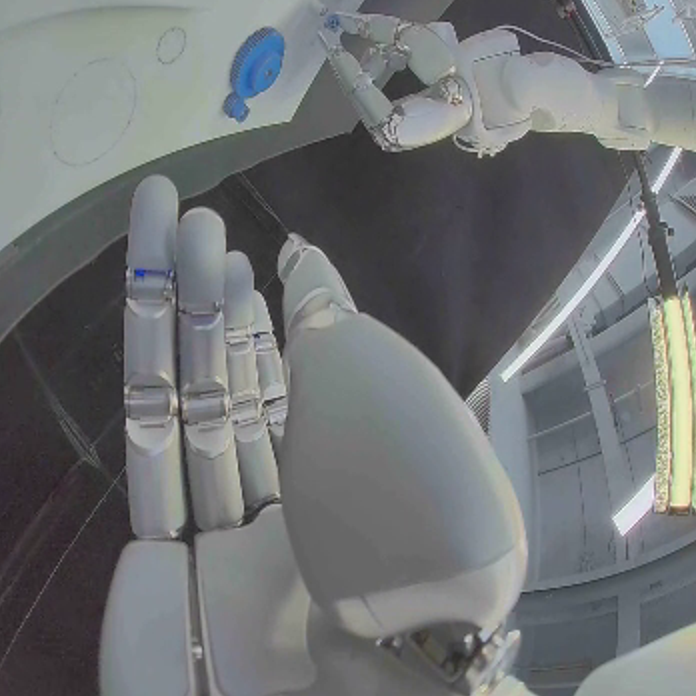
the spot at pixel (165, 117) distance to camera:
0.153 metres.
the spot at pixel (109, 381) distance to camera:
0.521 metres.
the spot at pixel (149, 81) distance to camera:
0.117 metres.
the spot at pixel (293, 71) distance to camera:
0.255 metres.
